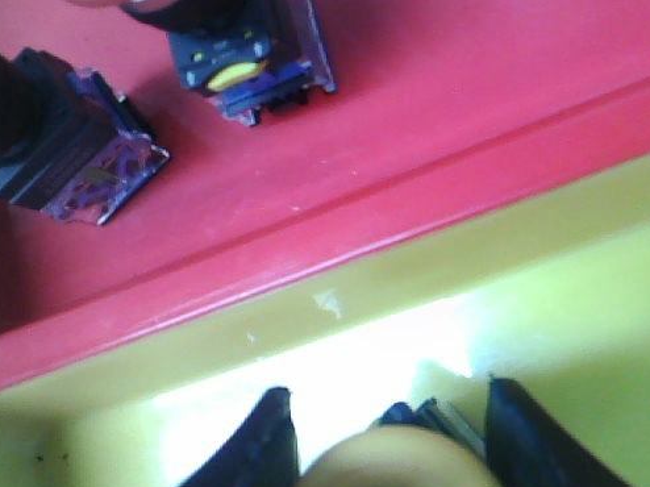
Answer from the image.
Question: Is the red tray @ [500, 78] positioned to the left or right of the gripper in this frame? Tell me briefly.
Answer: My answer: right.

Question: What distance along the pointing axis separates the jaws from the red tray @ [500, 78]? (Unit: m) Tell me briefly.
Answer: That'd be 0.084 m.

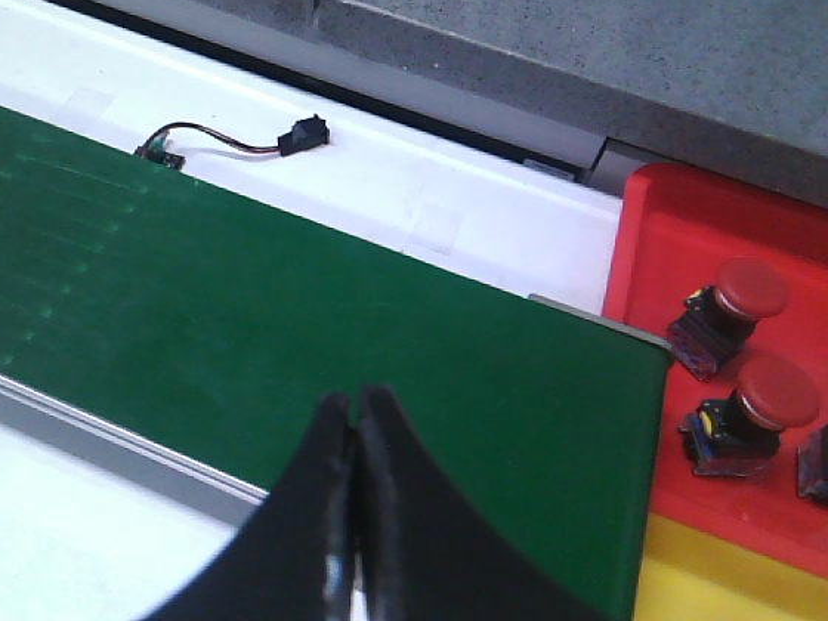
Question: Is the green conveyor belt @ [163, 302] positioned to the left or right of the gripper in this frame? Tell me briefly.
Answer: My answer: left.

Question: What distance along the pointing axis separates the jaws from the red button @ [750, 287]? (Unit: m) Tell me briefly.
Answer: That'd be 0.270 m.

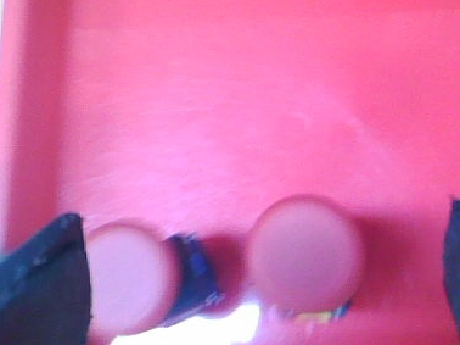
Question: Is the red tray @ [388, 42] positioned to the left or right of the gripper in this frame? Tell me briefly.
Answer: My answer: right.

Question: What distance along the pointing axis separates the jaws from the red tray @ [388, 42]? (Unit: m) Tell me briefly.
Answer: That'd be 0.178 m.

